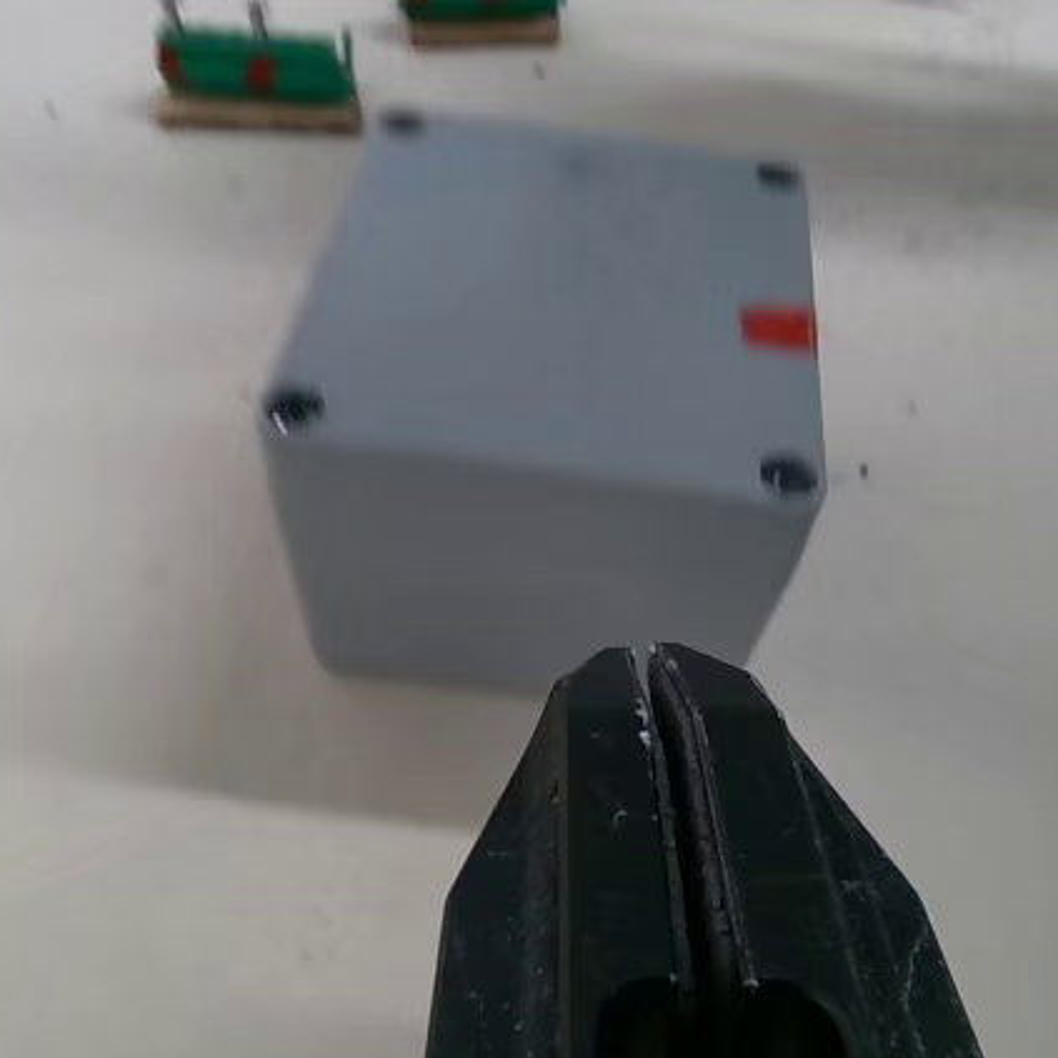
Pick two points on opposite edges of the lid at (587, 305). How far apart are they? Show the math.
True size: about 6.8 cm
Edges: (318, 270), (814, 335)
Size in the image = sqrt((814 - 318)^2 + (335 - 270)^2) = 500 px
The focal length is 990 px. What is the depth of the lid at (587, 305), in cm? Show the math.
Distance from the camera = focal length * true size / size in the image = 990 * 6.8 / 500 = 13.5 cm
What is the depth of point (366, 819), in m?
0.149
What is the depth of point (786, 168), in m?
0.160
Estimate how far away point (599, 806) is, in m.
0.068
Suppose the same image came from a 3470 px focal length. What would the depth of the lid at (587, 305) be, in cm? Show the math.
Distance from the camera = focal length * true size / size in the image = 3470 * 6.8 / 500 = 47.2 cm
